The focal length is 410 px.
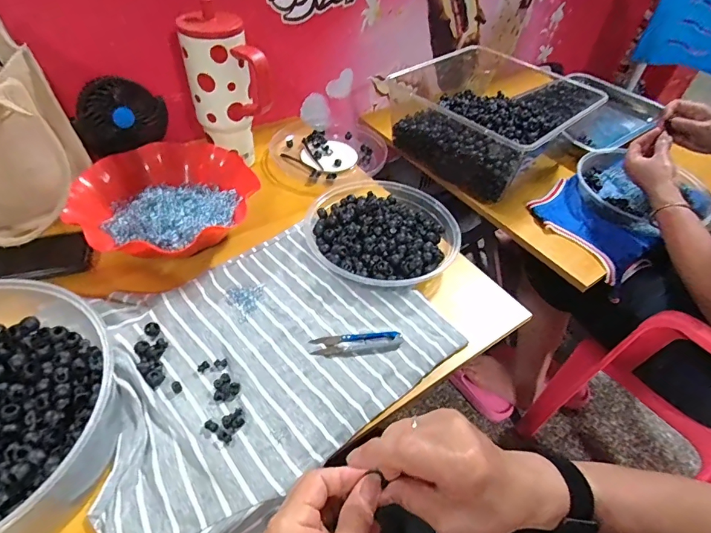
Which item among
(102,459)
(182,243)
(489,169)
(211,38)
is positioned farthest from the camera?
(489,169)

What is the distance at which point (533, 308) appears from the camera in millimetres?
884

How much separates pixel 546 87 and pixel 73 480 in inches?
44.34

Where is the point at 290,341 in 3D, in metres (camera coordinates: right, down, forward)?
(-0.072, 0.084, 0.463)

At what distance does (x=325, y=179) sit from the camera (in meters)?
0.674

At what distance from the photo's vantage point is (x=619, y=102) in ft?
3.377

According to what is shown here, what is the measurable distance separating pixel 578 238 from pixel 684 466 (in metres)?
0.679

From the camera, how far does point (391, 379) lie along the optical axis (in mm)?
439

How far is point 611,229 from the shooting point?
699 mm

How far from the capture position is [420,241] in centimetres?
54.3

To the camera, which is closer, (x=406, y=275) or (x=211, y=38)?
(x=406, y=275)

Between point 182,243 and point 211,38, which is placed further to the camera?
point 211,38

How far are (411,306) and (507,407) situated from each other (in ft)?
1.984

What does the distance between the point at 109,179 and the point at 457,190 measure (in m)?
0.562

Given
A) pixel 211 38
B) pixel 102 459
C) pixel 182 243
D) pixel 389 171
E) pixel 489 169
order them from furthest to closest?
pixel 389 171 > pixel 489 169 > pixel 211 38 > pixel 182 243 > pixel 102 459

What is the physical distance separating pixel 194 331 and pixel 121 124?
0.353 meters

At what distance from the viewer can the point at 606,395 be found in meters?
1.042

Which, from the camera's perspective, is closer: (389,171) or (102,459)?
(102,459)

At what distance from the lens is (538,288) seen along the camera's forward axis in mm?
858

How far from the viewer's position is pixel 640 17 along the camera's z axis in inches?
59.33

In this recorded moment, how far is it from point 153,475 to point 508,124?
0.722 meters

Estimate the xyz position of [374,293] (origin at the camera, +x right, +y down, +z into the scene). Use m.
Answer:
(0.025, 0.033, 0.517)

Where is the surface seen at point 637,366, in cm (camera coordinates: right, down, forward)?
(48.1, 17.0, 69.5)
